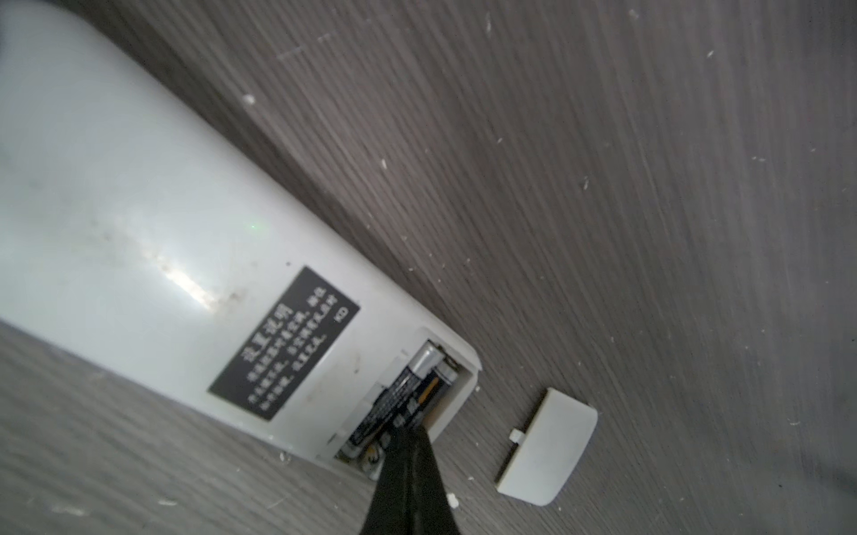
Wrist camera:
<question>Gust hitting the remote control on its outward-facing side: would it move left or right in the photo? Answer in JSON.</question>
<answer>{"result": "right"}</answer>
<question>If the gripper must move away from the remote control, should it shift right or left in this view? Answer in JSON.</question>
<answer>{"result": "right"}</answer>
